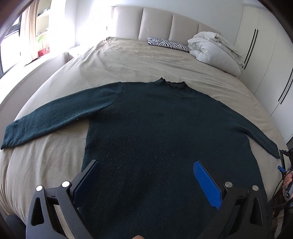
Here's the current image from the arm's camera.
Q1. Distance from camera to the beige bed @ <132, 61>: does it exceed 1 meter? True or false?
A1. False.

Q2. Distance from camera to the point at <123, 138>: does it exceed 0.3 meters? True or false?
A2. False.

Q3. Distance from camera to the dark green sweater @ <165, 132>: does it exceed 0.2 meters? True or false?
A3. True.

Q4. Distance from camera to the zebra pillow @ <167, 44>: does it exceed 3 meters? True or false?
A4. False.

